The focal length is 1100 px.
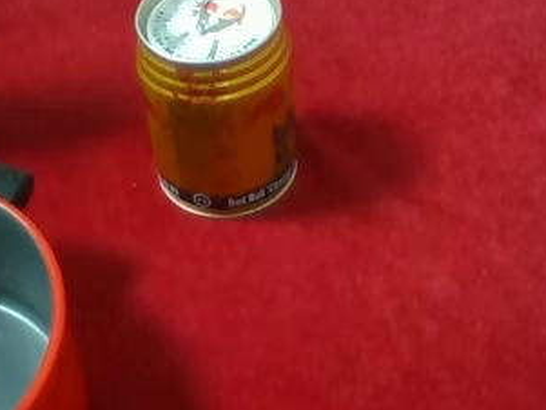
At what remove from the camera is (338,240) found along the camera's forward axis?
0.480m

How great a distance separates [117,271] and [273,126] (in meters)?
0.093

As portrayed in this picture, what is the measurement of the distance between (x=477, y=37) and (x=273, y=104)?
0.524ft

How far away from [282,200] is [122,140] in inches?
3.45

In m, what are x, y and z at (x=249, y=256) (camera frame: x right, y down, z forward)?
(-0.010, 0.022, 0.476)

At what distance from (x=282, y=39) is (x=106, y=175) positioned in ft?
0.395

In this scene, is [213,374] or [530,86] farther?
[530,86]

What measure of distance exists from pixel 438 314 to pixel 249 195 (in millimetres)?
96

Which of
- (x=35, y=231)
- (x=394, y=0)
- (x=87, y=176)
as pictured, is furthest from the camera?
(x=394, y=0)

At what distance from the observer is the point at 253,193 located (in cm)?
48.2

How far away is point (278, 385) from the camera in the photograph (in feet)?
1.418

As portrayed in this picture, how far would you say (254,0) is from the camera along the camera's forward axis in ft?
1.473

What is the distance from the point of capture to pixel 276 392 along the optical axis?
430mm

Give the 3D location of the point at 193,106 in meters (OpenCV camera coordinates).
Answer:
(-0.032, -0.039, 0.437)

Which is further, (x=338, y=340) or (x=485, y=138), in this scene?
(x=485, y=138)

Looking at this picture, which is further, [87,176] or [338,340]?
[87,176]

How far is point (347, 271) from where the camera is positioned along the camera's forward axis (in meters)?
0.468

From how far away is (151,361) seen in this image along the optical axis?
1.449ft

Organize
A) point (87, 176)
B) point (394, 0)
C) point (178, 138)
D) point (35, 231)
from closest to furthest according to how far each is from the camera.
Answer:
point (35, 231) < point (178, 138) < point (87, 176) < point (394, 0)

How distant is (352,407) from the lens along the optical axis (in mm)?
424

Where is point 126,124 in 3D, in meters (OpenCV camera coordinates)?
(-0.072, -0.039, 0.535)

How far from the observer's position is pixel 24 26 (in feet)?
1.930

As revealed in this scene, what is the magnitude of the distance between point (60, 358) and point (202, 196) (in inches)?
5.25
